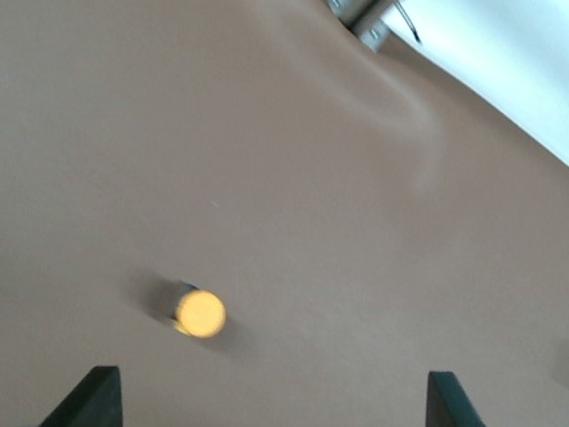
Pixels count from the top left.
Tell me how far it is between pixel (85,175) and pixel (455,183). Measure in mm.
I get 411 millimeters.
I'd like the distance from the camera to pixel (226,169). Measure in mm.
543 millimeters or so.
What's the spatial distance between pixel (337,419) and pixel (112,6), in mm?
Close to 487 millimeters.
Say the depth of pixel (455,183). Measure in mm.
Roughly 615 millimeters from the viewpoint.
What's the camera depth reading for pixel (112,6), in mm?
It's 525 millimeters away.
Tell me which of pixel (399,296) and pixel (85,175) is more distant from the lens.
Farther: pixel (399,296)
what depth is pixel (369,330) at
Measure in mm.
I'd say 572 millimeters.
